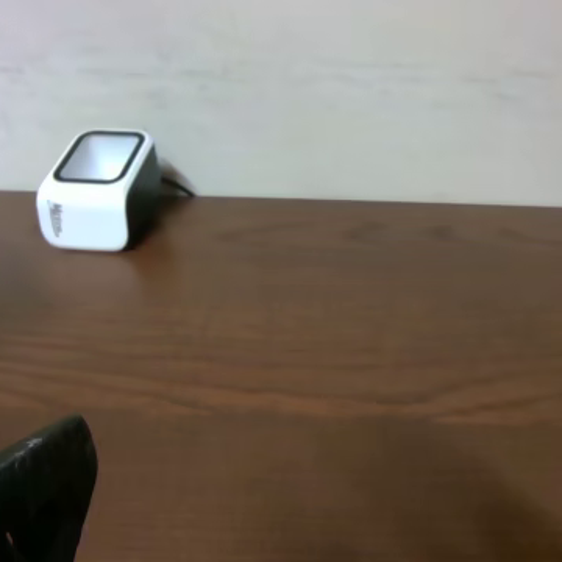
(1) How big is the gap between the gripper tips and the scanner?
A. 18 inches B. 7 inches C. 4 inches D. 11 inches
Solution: A
